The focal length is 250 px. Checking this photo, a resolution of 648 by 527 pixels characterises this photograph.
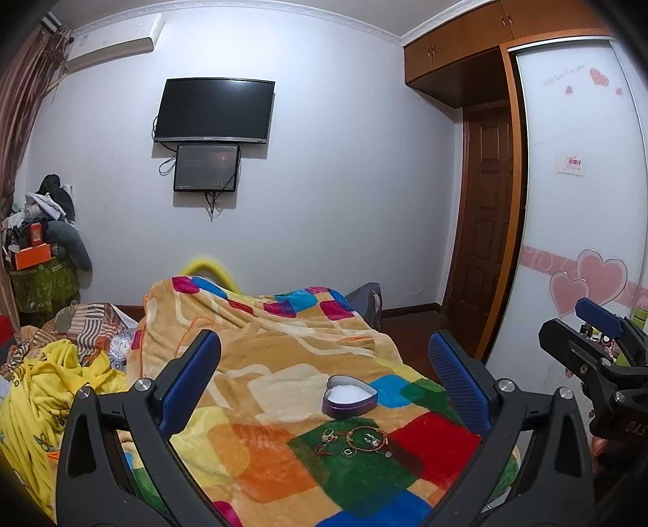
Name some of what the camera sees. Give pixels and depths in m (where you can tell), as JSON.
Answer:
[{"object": "ring", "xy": [327, 436]}, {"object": "purple heart-shaped box", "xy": [350, 397], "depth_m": 0.407}, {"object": "patchwork blanket", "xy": [259, 365], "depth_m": 0.483}, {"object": "yellow cloth", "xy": [44, 389]}, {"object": "reddish bracelet", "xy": [365, 438]}]

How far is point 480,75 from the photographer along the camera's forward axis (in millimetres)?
1120

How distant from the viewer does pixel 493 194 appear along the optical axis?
1647 mm

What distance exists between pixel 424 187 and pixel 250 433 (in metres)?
2.091

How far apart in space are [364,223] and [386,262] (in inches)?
15.41

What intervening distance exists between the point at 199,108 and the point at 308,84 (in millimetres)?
755

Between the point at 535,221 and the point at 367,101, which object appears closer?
the point at 535,221

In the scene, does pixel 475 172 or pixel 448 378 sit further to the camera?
pixel 475 172

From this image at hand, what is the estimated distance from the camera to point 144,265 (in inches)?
52.08

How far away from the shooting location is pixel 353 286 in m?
1.909

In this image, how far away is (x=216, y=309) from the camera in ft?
2.402

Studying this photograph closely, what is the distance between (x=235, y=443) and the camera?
0.825 ft

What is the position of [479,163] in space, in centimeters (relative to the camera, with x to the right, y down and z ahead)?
(134.6, -84.9, 174.4)

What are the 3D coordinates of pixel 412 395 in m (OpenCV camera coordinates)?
(0.177, 0.268, 0.428)

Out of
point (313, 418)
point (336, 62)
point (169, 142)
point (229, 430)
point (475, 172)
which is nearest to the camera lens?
point (229, 430)

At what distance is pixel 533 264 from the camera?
89.4cm

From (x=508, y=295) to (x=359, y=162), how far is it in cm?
130.4

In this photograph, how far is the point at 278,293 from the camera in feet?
5.585
